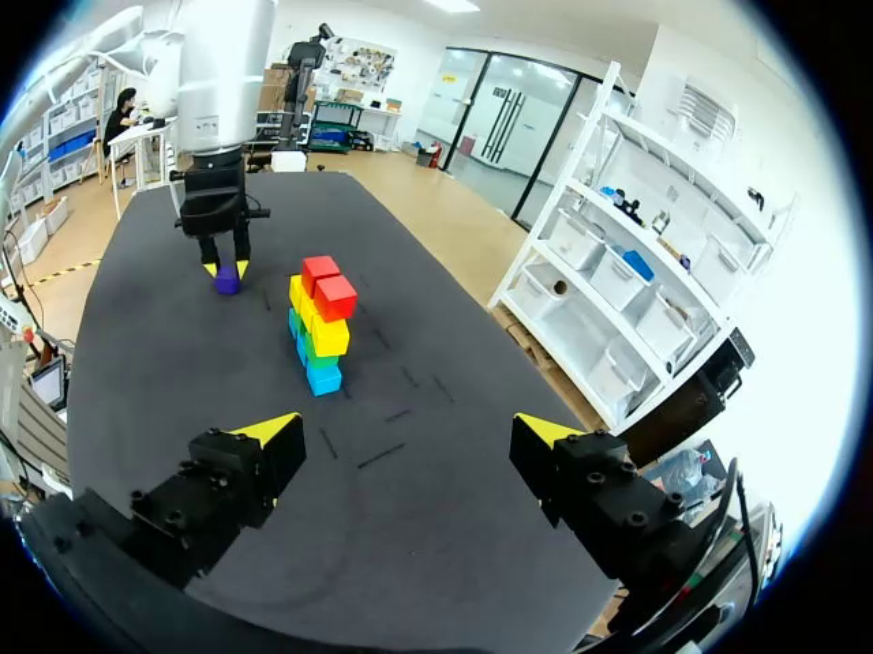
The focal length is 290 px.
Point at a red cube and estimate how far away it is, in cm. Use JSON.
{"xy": [334, 293], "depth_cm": 25.4}
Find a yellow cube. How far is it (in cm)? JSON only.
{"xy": [329, 334], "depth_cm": 26.4}
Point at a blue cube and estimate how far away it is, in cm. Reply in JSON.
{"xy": [325, 380], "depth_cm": 29.0}
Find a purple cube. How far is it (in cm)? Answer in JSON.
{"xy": [225, 279], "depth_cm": 33.4}
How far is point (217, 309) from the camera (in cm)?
32.6
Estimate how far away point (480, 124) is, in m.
3.119
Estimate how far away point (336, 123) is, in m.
3.412
